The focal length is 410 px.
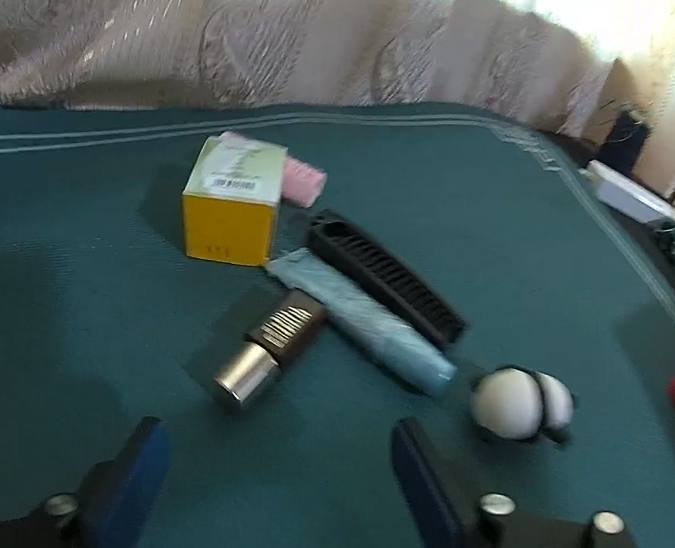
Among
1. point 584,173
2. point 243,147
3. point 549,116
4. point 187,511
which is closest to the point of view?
point 187,511

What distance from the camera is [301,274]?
0.199 metres

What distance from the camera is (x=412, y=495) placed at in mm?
90

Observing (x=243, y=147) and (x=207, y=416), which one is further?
(x=243, y=147)

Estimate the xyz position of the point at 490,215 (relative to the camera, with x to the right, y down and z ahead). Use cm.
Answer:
(11.7, -4.6, 29.2)

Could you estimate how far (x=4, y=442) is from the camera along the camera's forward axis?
11.2 centimetres

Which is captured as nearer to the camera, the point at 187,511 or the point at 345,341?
the point at 187,511

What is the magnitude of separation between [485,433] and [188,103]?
1.067 ft

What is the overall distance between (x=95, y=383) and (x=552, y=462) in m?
0.208

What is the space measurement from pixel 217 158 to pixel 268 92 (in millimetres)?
175

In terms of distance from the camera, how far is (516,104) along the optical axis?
47.3 cm

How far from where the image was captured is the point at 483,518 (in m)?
0.068

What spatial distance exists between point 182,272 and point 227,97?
0.638 feet

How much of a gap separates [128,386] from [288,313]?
74mm

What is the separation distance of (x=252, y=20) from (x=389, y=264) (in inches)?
8.28

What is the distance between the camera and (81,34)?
0.226m

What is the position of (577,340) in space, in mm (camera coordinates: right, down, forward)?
(150, 36, 218)

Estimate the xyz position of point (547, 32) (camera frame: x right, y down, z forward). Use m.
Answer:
(0.274, -0.306, 0.397)

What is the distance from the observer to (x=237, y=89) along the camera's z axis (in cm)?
31.2

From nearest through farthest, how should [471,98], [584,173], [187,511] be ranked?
[187,511] < [584,173] < [471,98]

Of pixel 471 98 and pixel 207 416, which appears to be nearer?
pixel 207 416

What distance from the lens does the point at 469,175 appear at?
0.329 meters

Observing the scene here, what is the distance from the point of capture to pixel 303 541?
4.67 inches
